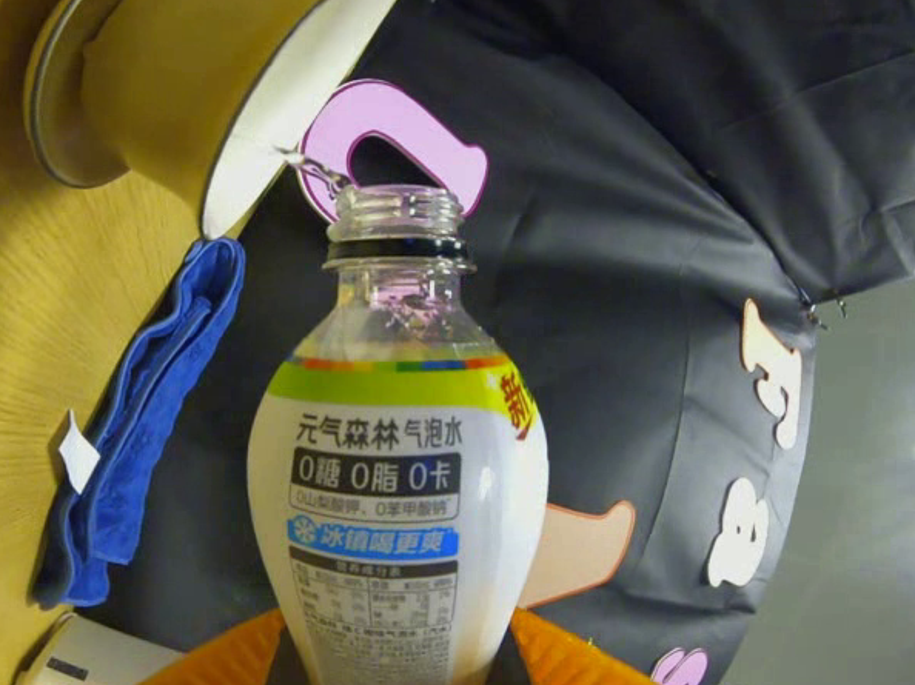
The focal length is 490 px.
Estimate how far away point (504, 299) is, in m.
0.686
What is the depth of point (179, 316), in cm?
37.5
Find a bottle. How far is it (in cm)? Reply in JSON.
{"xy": [399, 437], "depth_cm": 7.6}
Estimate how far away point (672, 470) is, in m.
0.737
